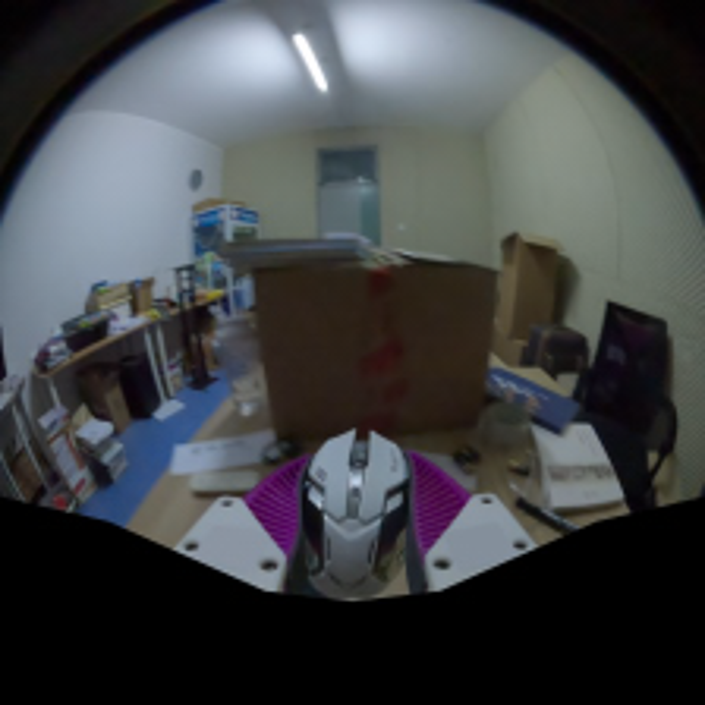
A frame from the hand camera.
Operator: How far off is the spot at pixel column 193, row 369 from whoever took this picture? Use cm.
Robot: 227.7cm
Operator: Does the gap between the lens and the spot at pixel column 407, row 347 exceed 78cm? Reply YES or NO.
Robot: NO
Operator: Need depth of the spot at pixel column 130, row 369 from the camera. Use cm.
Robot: 158.9cm
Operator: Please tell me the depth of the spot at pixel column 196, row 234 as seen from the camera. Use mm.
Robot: 2998mm
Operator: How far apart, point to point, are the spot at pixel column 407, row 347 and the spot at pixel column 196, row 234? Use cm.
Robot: 370.0cm
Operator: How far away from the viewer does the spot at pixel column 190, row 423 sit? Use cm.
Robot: 168.8cm
